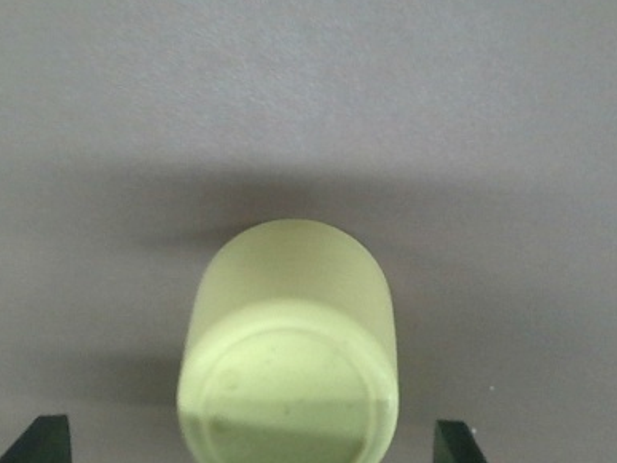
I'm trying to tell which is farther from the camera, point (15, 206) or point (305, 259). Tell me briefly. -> Point (15, 206) sits farther back.
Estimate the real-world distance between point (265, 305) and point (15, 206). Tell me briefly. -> About 12.6 cm.
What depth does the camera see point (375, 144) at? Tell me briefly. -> That's 22.6 cm.
